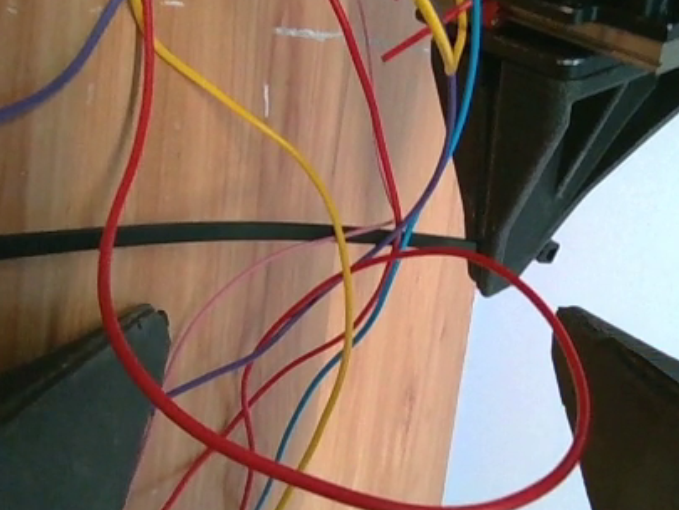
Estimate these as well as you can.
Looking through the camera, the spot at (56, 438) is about 10.1 cm away.
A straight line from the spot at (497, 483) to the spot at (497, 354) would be 11.1 cm long.
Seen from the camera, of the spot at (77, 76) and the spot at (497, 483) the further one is the spot at (497, 483).
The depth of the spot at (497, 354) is 53.7 cm.
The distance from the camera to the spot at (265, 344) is 19.6 cm.
